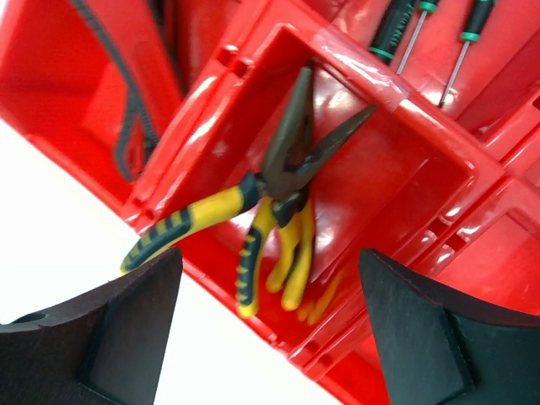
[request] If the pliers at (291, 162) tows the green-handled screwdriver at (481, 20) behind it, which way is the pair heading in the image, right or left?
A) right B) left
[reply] B)
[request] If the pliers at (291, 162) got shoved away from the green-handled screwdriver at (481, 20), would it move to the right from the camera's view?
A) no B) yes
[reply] A)
